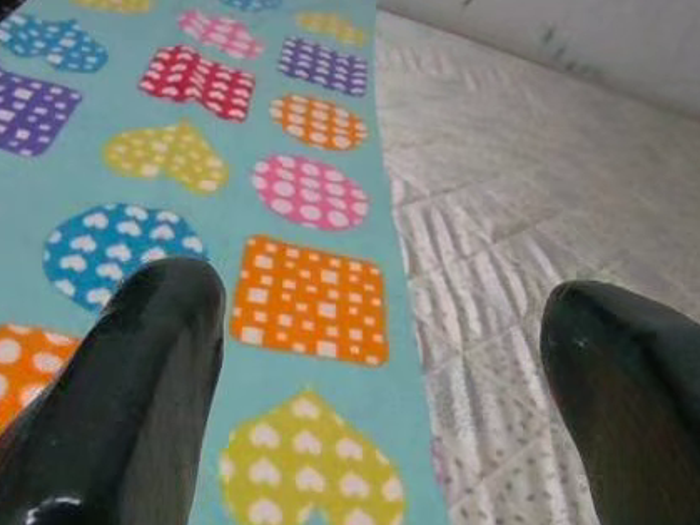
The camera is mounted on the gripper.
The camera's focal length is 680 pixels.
Operator: Which lies at a shorter distance from the camera: the spot at pixel (228, 102) or the teal mat located at (4, 179)? Format: JSON
Robot: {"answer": "teal mat located at (4, 179)"}
Operator: Which lies at a shorter distance from the camera: the spot at pixel (378, 39) or the spot at pixel (30, 69)? Format: JSON
Robot: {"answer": "spot at pixel (30, 69)"}
Operator: Which lies at a shorter distance from the camera: the spot at pixel (152, 152) or the spot at pixel (623, 382)? Format: JSON
Robot: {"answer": "spot at pixel (623, 382)"}
Operator: Which lies at a shorter distance from the camera: the spot at pixel (385, 193) or the spot at pixel (144, 159)? Format: JSON
Robot: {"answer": "spot at pixel (144, 159)"}
Operator: Using depth, how far is the teal mat located at (4, 179) from the spot at pixel (385, 193)? In centimeters, please. No need to be exact. Format: JSON
Robot: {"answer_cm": 39}
Operator: From the spot at pixel (30, 69), how far is the spot at pixel (152, 152)? In centimeters, please. No need to be exact. Format: JSON
Robot: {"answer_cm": 17}
